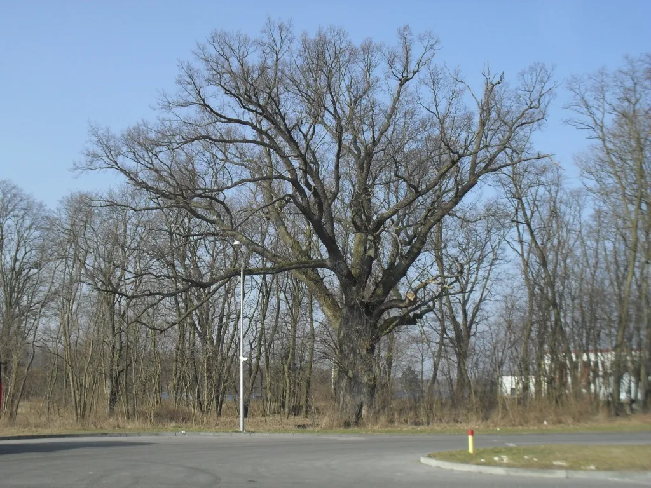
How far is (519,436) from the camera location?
81.3 ft

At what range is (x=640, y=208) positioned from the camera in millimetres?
35219

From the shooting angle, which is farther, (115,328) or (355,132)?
(115,328)

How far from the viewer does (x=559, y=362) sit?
1464 inches

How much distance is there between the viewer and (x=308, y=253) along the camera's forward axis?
32.5 metres

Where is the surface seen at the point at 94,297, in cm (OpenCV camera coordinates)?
(-1582, 368, 4378)

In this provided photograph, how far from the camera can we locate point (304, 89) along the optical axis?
1185 inches

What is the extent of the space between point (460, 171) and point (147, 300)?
1972 centimetres

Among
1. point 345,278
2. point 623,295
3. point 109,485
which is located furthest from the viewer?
point 623,295

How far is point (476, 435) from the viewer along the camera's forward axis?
25359 millimetres

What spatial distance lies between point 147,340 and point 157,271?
9.12 meters

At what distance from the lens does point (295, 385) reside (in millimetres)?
52000

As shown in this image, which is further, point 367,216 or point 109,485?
point 367,216

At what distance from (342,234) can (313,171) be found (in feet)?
49.1

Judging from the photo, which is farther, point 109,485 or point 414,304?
point 414,304

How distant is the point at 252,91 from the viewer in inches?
1110

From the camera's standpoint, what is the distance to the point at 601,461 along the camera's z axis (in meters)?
12.9

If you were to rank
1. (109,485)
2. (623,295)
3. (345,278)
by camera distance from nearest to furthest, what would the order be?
(109,485), (345,278), (623,295)

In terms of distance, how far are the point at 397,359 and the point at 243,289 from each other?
1882 cm

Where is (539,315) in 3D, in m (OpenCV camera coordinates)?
(13.80, 4.61, 41.25)

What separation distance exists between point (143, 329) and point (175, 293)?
1840 cm

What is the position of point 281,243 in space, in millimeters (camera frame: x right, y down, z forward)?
(-3224, -23, 46656)

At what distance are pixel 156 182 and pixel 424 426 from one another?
17.8 m
